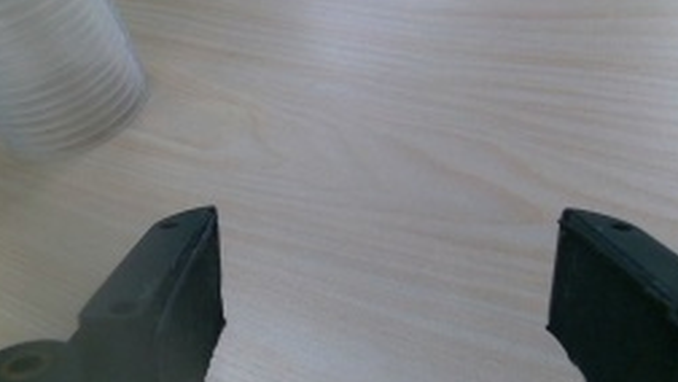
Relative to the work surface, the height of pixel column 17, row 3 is 6.3 centimetres.
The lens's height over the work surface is 15.5 centimetres.
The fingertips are 6.4 centimetres off the work surface.
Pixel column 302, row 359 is 0.0 centimetres above the work surface.
